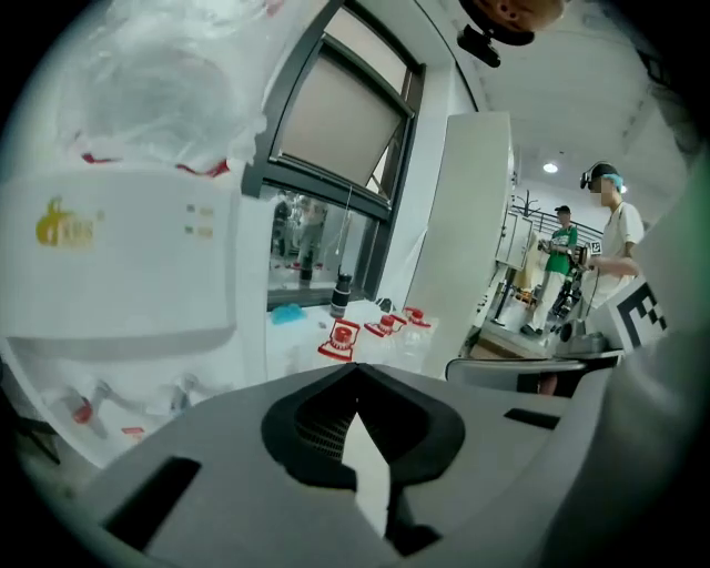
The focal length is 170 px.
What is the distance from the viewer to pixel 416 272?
1079 mm

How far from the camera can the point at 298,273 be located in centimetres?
112.1

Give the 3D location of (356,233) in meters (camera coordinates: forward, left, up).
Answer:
(1.353, -0.013, 0.390)

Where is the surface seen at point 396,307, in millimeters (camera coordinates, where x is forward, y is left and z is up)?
(1186, -301, -199)

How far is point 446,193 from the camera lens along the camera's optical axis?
0.91 m

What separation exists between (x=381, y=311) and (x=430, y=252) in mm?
543

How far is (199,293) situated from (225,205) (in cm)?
6.7

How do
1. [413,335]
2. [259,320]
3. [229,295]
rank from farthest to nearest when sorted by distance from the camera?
[413,335]
[259,320]
[229,295]

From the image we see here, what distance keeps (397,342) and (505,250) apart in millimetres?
1222

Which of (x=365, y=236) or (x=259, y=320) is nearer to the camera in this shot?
(x=259, y=320)

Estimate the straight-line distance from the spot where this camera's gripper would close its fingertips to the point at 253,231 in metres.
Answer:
0.13

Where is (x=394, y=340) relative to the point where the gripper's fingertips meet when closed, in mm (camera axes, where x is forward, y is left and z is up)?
(634, -175, -225)

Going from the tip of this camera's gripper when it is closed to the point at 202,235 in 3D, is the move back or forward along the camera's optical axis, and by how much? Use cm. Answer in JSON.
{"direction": "back", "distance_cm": 2.1}

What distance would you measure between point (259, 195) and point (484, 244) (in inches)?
44.51

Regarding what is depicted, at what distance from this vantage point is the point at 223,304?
0.11 m

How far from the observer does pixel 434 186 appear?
965 millimetres

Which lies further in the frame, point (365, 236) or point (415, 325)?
point (365, 236)

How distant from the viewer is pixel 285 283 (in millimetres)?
1062

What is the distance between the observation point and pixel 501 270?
4.362 feet

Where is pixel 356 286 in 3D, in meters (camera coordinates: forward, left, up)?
(1.427, -0.013, -0.054)

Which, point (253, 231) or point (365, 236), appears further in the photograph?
point (365, 236)

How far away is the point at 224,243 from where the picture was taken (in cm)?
10.2

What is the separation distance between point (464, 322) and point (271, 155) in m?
1.29

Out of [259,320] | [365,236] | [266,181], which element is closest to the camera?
[259,320]

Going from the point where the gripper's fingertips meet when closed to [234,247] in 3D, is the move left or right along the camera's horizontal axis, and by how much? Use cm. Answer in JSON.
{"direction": "left", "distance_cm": 9.8}

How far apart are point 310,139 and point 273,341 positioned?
1.02 meters

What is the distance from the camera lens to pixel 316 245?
1.11m
